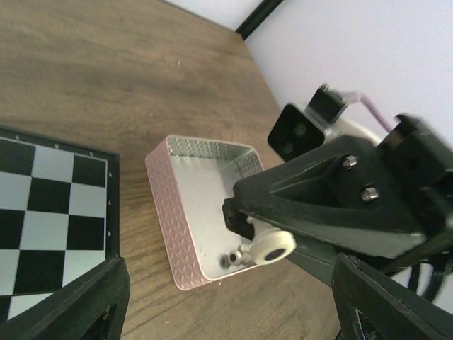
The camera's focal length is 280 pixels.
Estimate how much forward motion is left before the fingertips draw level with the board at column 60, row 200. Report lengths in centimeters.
Around 14.0 centimeters
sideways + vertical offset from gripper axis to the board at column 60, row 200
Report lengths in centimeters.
Left: 15.1 centimeters, down: 5.4 centimeters
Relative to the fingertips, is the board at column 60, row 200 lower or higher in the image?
Higher
